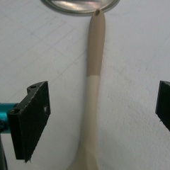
point (117, 123) depth from viewpoint:
6 inches
nearer item, point (74, 15) vs the handle near (93, 88):
The handle near (93, 88)
camera-to-point (83, 28) distance:
9 inches
distance from the handle near (93, 88) to point (128, 47):
3 inches
dist point (83, 28) to point (63, 132):
6 inches
